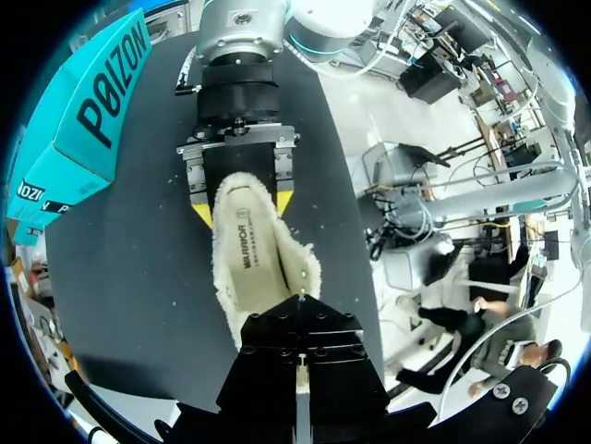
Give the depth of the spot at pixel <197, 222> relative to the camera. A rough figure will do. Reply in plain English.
I'd estimate 23 cm.
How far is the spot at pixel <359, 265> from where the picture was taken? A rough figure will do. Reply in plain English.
I'd say 29 cm.
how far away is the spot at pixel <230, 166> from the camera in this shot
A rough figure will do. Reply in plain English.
Looks like 25 cm.
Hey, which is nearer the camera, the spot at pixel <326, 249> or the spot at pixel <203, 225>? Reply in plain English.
The nearer one is the spot at pixel <203, 225>.
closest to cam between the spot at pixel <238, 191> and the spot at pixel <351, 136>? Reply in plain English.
I'd say the spot at pixel <238, 191>.
